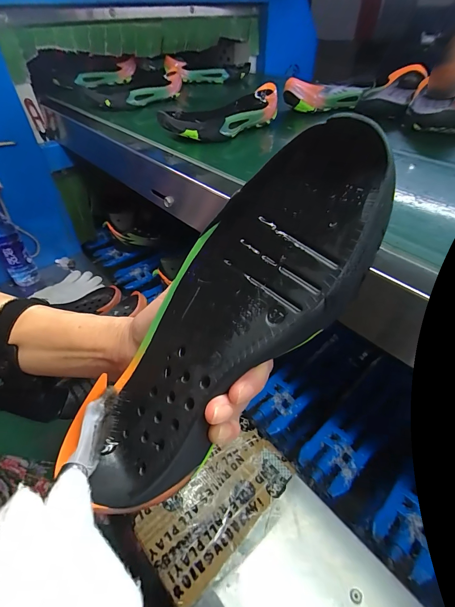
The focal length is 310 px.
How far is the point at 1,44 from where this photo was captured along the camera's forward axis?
0.631 m

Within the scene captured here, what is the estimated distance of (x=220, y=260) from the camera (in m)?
0.212

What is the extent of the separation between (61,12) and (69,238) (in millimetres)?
518

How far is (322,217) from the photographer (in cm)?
17.0

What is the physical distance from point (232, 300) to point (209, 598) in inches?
16.91

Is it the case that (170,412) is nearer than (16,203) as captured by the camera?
Yes

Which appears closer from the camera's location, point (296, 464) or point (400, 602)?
point (400, 602)

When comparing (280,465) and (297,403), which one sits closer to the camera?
(280,465)

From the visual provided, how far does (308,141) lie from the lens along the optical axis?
16.4cm

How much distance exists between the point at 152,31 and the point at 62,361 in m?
0.924

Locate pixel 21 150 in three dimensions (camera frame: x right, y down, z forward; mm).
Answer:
(-480, -356, 710)

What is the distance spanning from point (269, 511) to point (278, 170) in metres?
0.486

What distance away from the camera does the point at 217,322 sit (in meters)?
0.201

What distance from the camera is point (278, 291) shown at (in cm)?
18.4

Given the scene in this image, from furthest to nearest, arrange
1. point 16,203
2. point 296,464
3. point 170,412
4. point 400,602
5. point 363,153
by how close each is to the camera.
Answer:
point 16,203 > point 296,464 > point 400,602 > point 170,412 > point 363,153

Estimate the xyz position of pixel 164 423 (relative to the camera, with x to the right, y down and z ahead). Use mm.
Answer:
(-41, 79, 202)

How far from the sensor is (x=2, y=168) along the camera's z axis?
70.5 centimetres

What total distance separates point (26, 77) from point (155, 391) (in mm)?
847

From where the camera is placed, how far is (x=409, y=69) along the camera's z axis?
686 millimetres

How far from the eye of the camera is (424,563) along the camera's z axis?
448 millimetres

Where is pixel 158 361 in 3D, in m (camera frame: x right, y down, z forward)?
(-0.049, 0.041, 0.217)

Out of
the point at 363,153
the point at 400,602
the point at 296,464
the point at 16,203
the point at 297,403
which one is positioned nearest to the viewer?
the point at 363,153

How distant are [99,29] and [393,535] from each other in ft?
3.836
